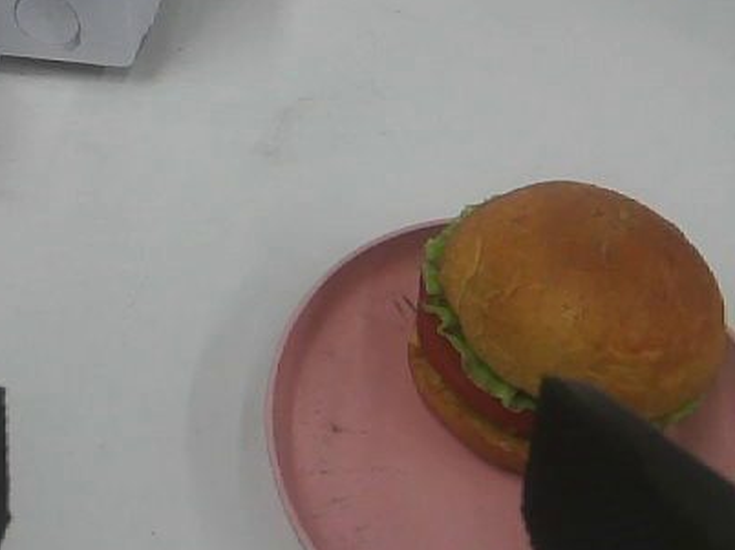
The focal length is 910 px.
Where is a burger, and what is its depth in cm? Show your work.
Location: (571, 293)
Edges: (410, 367), (709, 269)
Size in pixels = √((709 - 410)² + (367 - 269)²) = 315 px
Physical size ≈ 12.3 cm
Depth = focal length × physical size / size in pixels = 910 × 12.3 / 315 = 35.5 cm
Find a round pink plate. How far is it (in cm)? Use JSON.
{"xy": [353, 496], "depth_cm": 37.3}
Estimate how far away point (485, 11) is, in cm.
59.7
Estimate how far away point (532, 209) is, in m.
0.353
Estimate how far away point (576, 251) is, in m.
0.332
